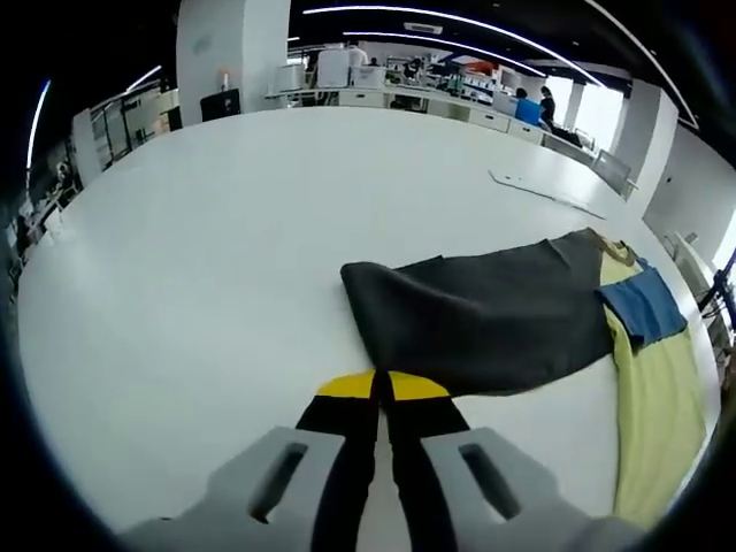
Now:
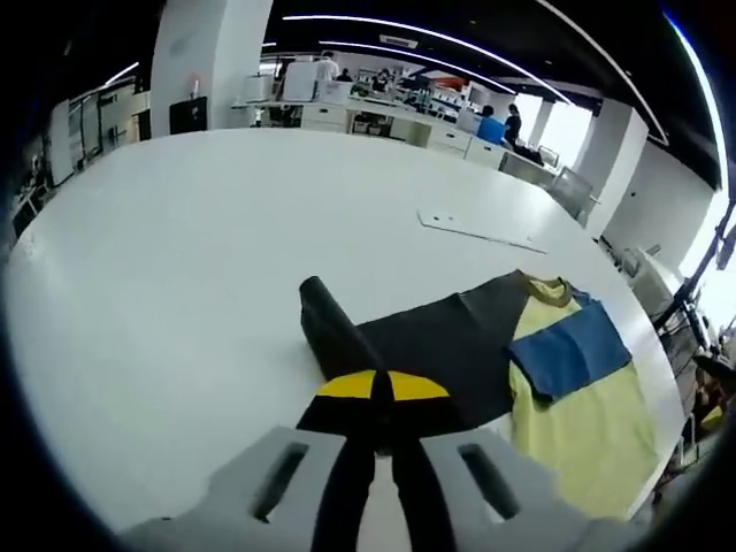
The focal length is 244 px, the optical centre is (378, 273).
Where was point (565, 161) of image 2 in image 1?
[601, 145]
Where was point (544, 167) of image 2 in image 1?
[583, 149]
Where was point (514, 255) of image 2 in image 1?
[578, 217]
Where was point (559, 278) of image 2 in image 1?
[621, 242]
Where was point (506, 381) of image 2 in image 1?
[604, 320]
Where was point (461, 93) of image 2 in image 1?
[492, 77]
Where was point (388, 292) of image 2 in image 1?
[483, 235]
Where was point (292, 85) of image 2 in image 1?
[326, 72]
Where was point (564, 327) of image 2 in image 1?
[635, 283]
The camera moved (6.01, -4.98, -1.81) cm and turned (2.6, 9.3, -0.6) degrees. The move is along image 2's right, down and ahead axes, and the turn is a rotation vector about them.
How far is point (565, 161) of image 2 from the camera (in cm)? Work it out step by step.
In image 1: (601, 145)
Lens distortion: too large to triangulate
Depth ≈ 347.4 cm
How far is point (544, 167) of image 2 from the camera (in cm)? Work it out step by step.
In image 1: (583, 149)
Lens distortion: too large to triangulate
Depth ≈ 212.6 cm
